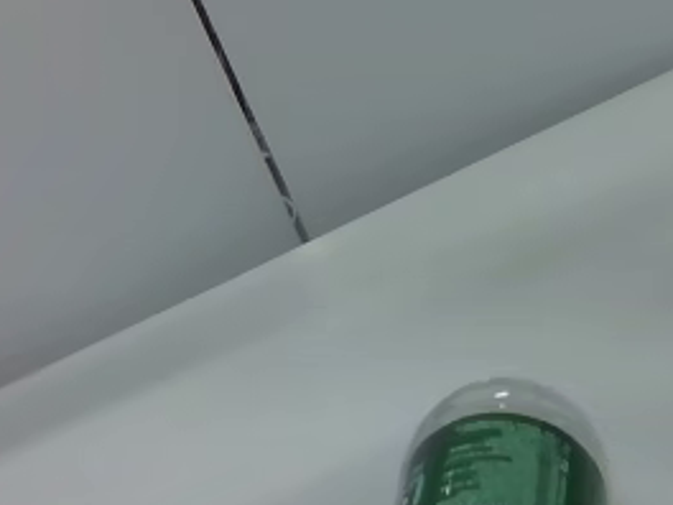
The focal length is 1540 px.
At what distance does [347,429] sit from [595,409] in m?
0.108

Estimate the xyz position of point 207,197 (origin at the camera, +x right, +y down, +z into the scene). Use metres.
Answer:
(-0.068, -0.029, 0.832)

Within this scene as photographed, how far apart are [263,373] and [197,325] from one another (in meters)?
0.102

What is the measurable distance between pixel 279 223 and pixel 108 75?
5.01 inches

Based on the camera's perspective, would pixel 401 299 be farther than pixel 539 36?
No

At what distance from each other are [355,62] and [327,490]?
343mm

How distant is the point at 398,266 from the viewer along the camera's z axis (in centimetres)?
73.4

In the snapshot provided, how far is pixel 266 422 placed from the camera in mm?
630

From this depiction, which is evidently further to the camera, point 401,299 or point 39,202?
point 39,202

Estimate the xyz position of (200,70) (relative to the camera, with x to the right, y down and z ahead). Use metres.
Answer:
(-0.071, -0.096, 0.820)

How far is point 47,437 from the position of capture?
2.338 feet

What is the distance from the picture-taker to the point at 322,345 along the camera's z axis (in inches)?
26.81

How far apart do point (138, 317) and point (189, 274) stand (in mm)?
36

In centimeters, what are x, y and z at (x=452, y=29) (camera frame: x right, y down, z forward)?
(6.3, -12.2, 83.7)

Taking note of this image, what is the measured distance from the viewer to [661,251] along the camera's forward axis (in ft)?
2.054

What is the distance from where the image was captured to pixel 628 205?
2.256ft

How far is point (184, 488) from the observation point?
0.603 metres

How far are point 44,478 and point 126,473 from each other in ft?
0.155

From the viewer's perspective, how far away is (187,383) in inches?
27.72

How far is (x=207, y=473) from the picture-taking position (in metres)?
0.609
